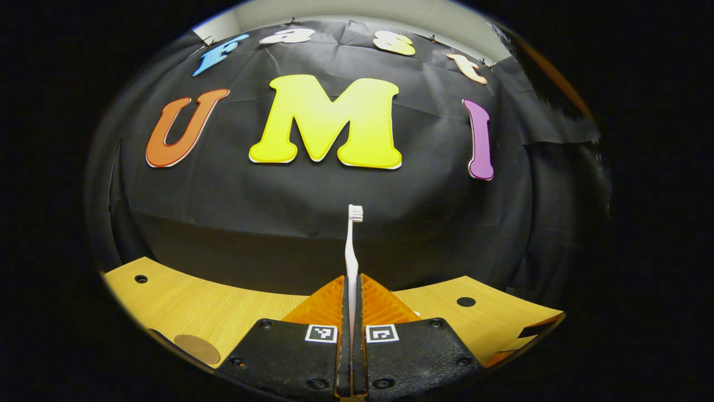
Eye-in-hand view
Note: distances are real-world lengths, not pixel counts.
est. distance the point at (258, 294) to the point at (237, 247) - 12.6 centimeters
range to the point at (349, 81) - 37.2 centimeters
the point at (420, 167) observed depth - 40.5 centimeters
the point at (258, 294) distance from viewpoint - 30.0 centimeters
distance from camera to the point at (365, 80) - 37.9 centimeters
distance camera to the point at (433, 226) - 41.0 centimeters
